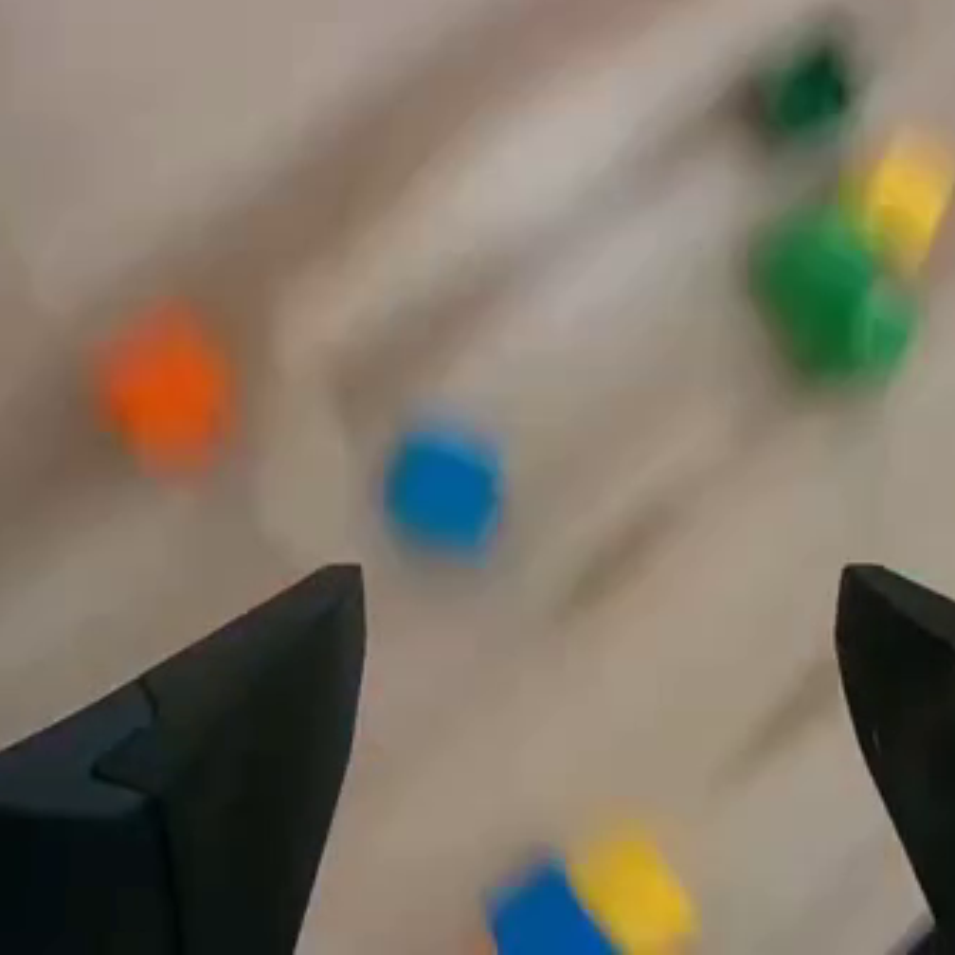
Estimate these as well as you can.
(1) If the small orange block at (163, 368) were slid sideways to the nearer side edge of the photo, which edge would it reach, right or left?
Solution: left
(2) For a person standing where the camera is and facing the same way, which hand, right or left, is nearer to the small orange block at (163, 368)?
Solution: left
(3) If a laser dot intended for the yellow block at (902, 191) fell on the blue block at (441, 495), would the dot be off to the right or left of where it should be?
Solution: left
(4) If I poke the right side of the yellow block at (902, 191), as seen in the image, does it move closer to the blue block at (441, 495)?
Solution: yes
